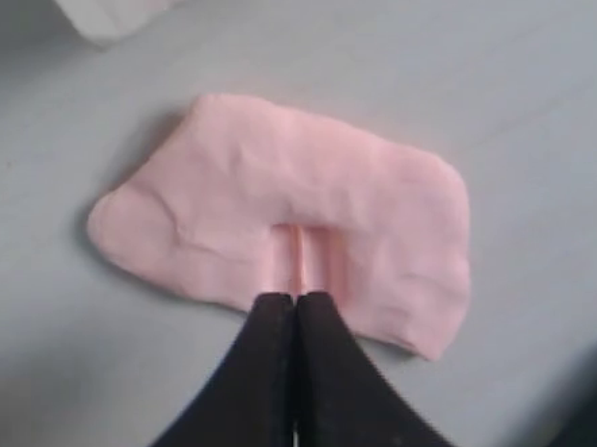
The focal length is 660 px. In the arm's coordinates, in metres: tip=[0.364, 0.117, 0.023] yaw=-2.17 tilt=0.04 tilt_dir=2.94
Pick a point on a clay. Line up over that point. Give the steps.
Clay: pixel (265, 196)
Spot straight below the gripper: (291, 251)
Offset right in the image ≈ -0.006 m
Offset up in the image ≈ 0.014 m
Image right, in the arm's axes = (cos(yaw), sin(yaw)) = (cos(-2.17), sin(-2.17)) = (-0.564, -0.826)
Image up, in the arm's axes = (-sin(yaw), cos(yaw)) = (0.826, -0.564)
Move = offset right * image right + offset up * image up = -0.006 * (-0.564, -0.826) + 0.014 * (0.826, -0.564) = (0.015, -0.003) m
Target = tip + move = (0.364, 0.117) + (0.015, -0.003) = (0.379, 0.114) m
Distance to move = sqrt(0.015^2 + (-0.003)^2) = 0.015 m
Lined up before the move (within 0.02 m)? 0.015 < 0.02, so yes
